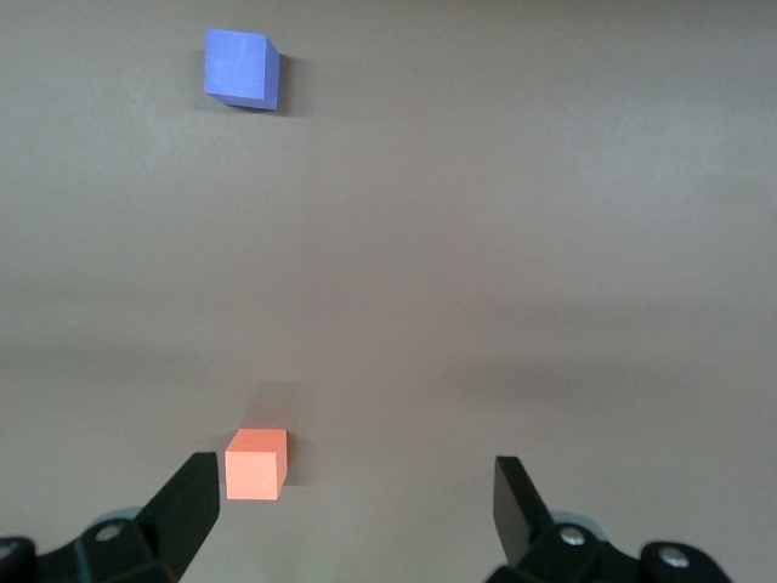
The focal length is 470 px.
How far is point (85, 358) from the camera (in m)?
0.579
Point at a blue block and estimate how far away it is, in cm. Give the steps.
Location: (240, 60)
Edge pixels: (205, 66), (278, 71)
Size in the image = sqrt((278 - 205)^2 + (71 - 66)^2) = 73 px
Real size ≈ 7.2 cm
Depth = focal length * real size / size in the image = 470 * 7.2 / 73 = 46.4 cm
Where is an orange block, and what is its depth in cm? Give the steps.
Location: (255, 458)
Edge pixels: (256, 429), (256, 498)
Size in the image = 498 - 429 = 69 px
Real size ≈ 8.2 cm
Depth = focal length * real size / size in the image = 470 * 8.2 / 69 = 55.9 cm
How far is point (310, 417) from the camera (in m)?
0.602
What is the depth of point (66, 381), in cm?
58.5
